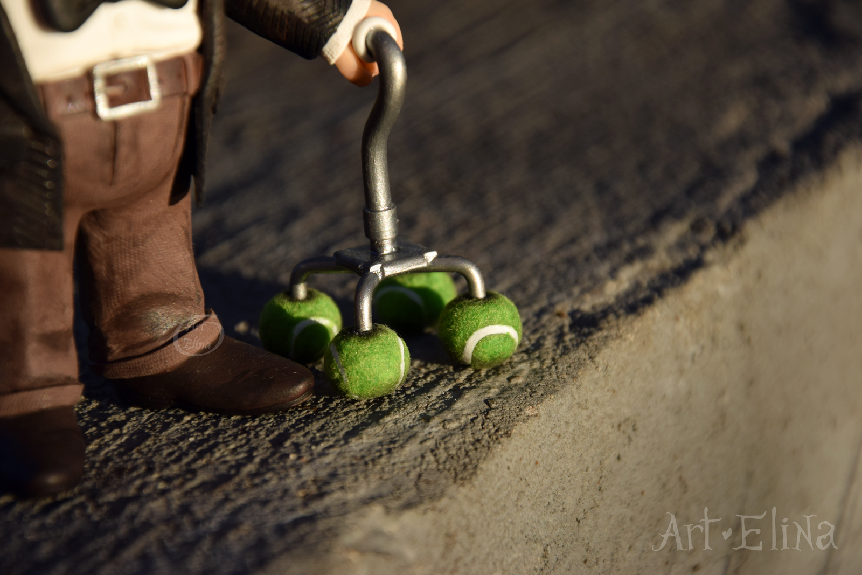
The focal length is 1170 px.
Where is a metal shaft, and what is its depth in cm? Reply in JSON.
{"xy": [377, 142], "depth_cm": 19.0}
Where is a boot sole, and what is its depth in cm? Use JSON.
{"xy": [192, 407], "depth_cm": 19.4}
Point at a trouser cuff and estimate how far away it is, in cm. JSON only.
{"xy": [168, 351], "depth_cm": 19.1}
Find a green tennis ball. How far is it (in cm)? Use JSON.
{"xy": [366, 362], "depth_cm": 18.9}
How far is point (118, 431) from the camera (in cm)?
19.3
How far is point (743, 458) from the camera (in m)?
0.243
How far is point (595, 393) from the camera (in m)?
0.207
